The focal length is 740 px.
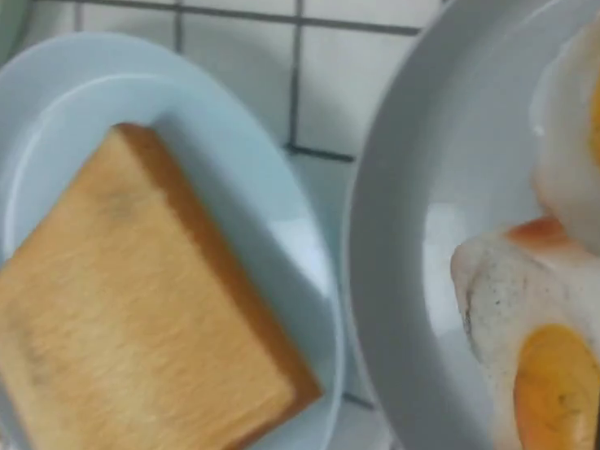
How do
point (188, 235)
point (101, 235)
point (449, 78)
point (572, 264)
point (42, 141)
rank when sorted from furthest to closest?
point (42, 141) > point (101, 235) > point (188, 235) > point (449, 78) > point (572, 264)

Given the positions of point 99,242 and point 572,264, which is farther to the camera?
point 99,242

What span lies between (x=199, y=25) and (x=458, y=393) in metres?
0.15

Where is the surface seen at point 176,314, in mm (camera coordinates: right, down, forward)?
(-40, 29, 243)

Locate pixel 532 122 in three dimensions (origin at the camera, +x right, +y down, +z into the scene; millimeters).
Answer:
(60, -27, 188)

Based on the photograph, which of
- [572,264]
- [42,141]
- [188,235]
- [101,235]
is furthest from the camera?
[42,141]

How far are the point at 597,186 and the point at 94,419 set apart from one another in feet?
0.61

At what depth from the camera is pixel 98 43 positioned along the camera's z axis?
0.26 meters

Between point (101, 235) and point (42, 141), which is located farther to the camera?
point (42, 141)

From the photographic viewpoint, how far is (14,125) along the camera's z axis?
301 mm

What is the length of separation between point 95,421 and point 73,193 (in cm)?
8.0

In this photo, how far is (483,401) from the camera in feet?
0.69

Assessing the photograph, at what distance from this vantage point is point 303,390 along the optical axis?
22.4 cm

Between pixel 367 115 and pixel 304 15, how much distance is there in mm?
37

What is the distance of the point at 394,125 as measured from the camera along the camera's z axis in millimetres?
203

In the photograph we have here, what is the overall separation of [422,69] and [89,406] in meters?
0.17

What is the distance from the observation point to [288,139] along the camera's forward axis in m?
0.24

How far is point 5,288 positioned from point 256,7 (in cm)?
14.3

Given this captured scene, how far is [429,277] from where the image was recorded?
21.4 centimetres

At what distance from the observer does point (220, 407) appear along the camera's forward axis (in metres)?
0.23

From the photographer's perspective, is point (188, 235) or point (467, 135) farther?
point (188, 235)

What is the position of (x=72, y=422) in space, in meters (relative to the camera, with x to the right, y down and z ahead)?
(-0.081, 0.071, 0.273)

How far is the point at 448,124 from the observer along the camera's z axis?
202mm
